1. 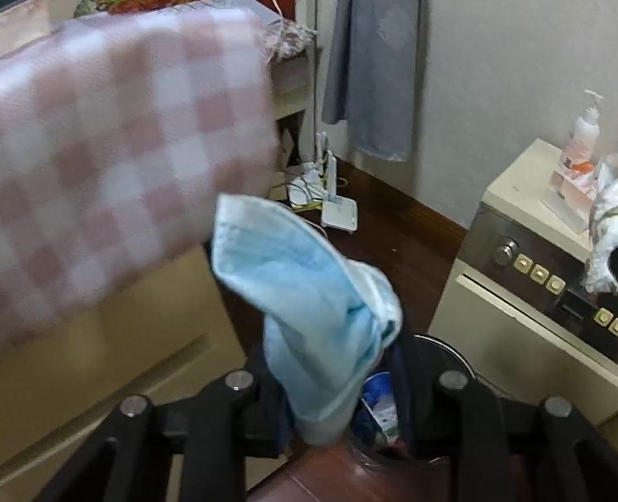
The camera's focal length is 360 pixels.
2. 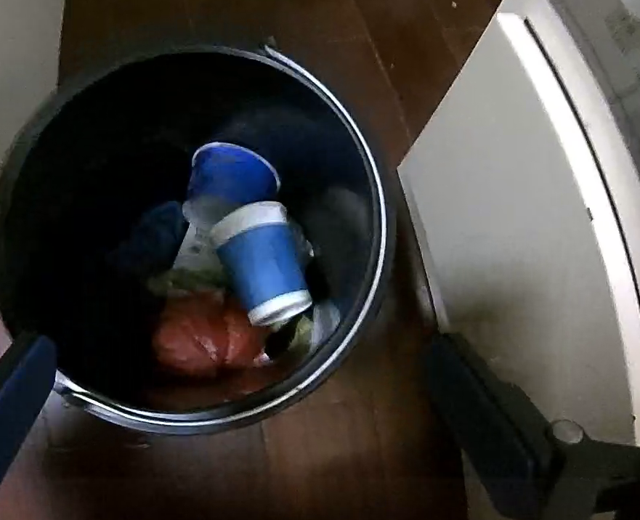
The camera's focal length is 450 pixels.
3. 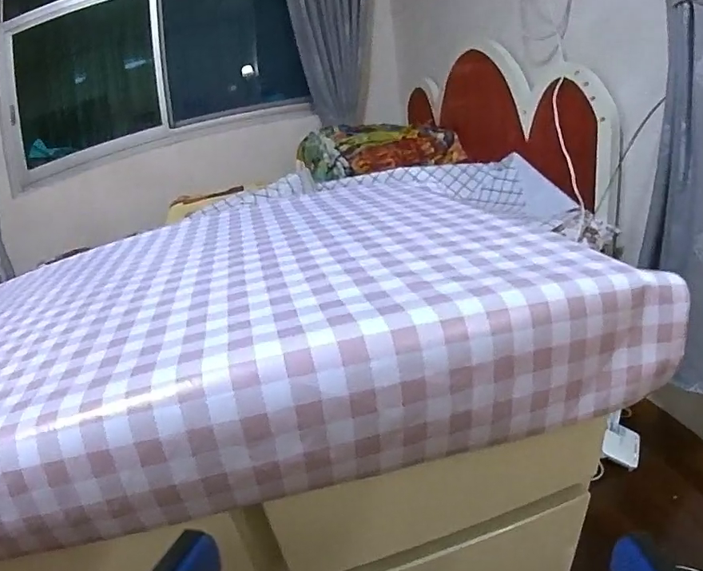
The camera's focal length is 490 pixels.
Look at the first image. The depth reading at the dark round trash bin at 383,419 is 63.3 cm.
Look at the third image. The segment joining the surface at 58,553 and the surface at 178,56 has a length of 256.6 cm.
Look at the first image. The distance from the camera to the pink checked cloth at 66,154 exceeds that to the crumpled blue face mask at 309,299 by 2.5 cm.
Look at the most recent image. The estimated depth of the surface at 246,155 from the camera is 247.9 cm.
